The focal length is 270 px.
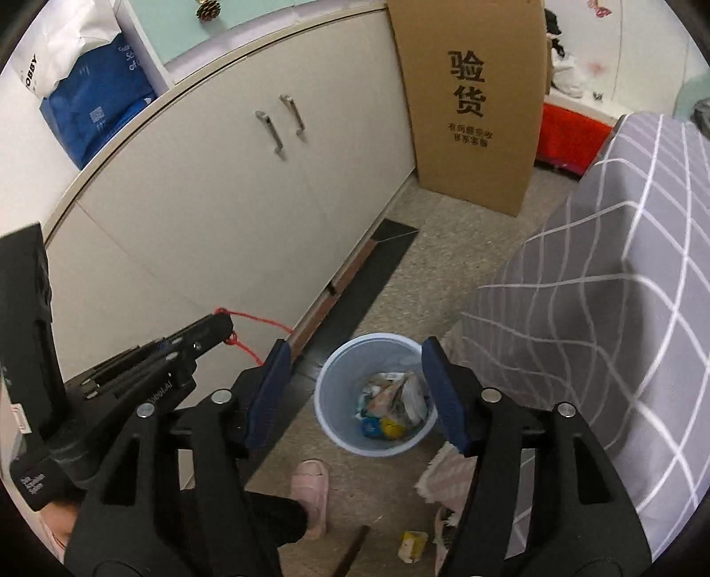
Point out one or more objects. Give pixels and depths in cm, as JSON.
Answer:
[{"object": "pale blue bin", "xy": [377, 395], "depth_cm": 65.6}, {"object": "pink slipper", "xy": [311, 493], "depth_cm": 54.2}]

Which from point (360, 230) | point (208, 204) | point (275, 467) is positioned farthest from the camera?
point (360, 230)

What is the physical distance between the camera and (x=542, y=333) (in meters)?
0.15

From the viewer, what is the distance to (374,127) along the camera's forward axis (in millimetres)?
744

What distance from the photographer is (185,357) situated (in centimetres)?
9.1

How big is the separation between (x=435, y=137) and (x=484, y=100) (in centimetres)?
25.0

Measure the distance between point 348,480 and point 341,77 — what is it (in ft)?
3.45

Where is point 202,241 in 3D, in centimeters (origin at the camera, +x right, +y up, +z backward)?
(-29.0, 6.1, -45.6)

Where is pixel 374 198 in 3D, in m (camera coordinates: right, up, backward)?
(0.060, 0.254, -0.901)

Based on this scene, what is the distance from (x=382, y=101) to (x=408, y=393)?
824mm

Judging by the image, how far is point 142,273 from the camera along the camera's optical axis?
36.8cm

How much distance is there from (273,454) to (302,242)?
0.65m

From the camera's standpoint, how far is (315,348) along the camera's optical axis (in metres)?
0.85

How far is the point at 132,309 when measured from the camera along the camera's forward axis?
36.5 cm

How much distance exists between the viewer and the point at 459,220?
38.20 inches

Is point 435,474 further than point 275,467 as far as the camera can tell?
No

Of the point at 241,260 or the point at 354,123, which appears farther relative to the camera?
the point at 354,123

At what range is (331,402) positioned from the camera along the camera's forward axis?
54.5cm
